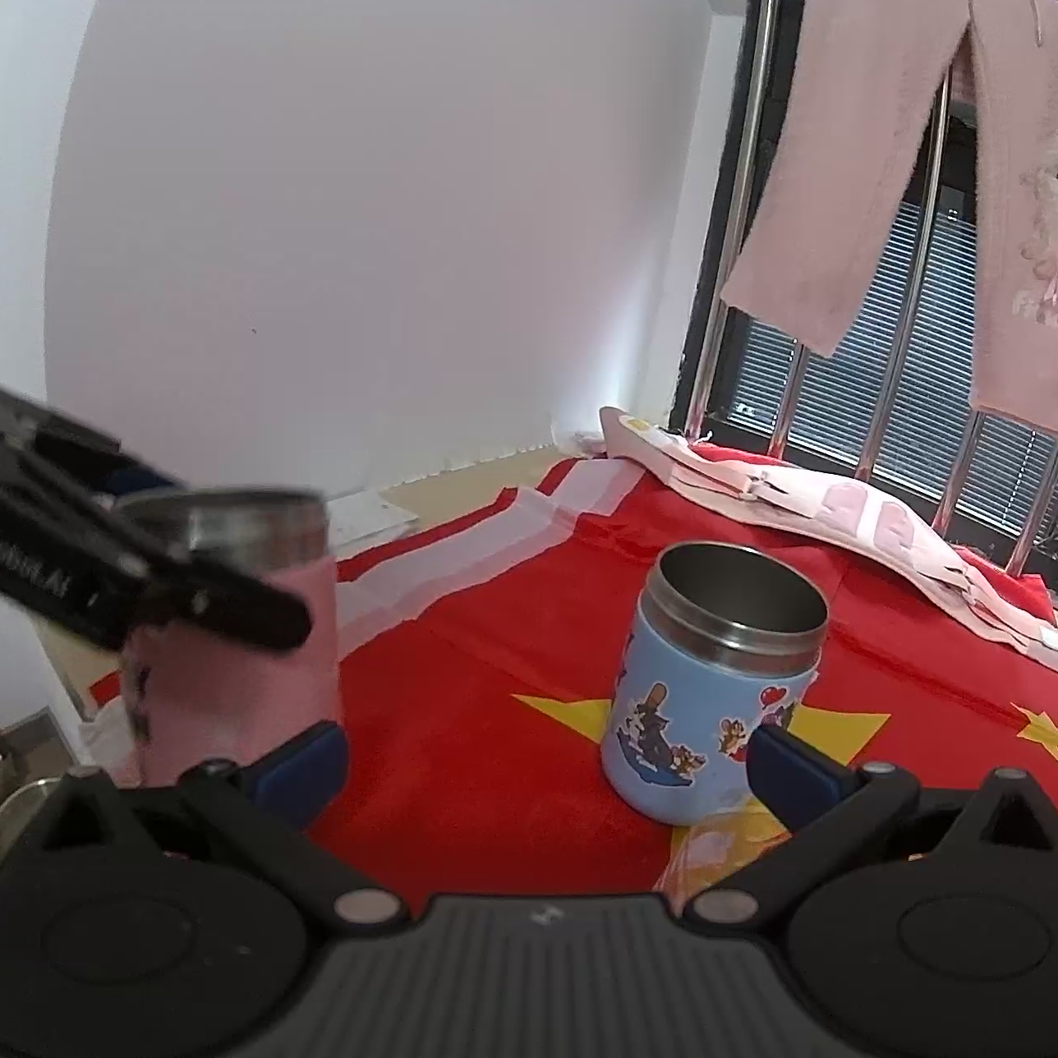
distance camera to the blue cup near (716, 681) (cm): 22.5
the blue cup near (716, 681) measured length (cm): 13.2
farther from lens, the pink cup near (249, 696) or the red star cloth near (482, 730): red star cloth
